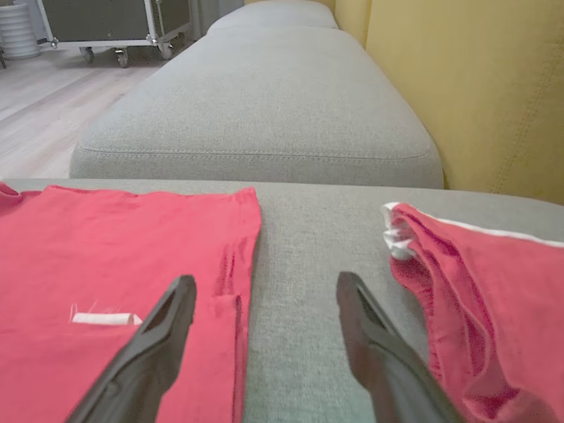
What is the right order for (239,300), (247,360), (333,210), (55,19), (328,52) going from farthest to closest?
(55,19), (328,52), (333,210), (239,300), (247,360)

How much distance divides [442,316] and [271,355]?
0.08 meters

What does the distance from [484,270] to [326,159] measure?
35.0 centimetres

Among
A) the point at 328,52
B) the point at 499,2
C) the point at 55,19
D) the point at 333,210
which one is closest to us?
the point at 333,210

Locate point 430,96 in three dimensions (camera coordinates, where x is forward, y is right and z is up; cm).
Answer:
(63.4, 25.1, 19.2)

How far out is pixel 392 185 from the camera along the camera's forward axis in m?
0.48

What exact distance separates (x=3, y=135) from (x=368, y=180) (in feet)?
5.24

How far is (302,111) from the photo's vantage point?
543 millimetres

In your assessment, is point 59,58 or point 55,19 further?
point 59,58

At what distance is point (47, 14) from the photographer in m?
2.23

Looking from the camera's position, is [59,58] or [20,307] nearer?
[20,307]

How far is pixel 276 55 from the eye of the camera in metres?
0.83

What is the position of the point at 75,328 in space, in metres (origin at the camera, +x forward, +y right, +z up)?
(0.165, -0.105, -0.059)

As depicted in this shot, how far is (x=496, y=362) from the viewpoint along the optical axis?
11.6 cm

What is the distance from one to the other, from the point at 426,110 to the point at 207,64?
0.45m

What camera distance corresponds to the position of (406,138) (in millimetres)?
513

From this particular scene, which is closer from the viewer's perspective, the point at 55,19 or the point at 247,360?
the point at 247,360

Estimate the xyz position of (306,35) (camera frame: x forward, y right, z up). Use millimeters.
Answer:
(1094, 68, 509)

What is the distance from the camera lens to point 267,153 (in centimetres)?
47.8

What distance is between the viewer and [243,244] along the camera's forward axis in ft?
0.69

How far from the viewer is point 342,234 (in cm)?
25.4

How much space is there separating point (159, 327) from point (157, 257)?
144 mm

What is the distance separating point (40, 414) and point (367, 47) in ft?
4.61
